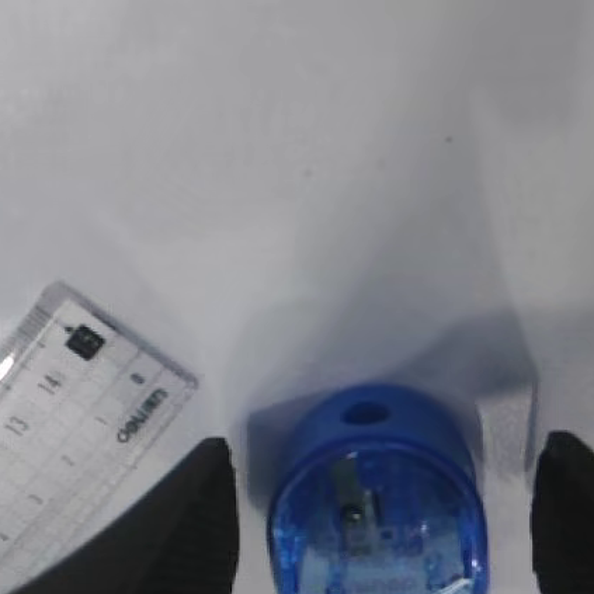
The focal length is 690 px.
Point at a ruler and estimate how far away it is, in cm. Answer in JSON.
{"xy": [62, 413], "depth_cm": 12.4}
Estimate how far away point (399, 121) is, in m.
0.108
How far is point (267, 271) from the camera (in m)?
0.116
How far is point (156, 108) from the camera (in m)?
0.107
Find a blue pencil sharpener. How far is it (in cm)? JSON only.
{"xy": [379, 532], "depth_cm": 11.3}
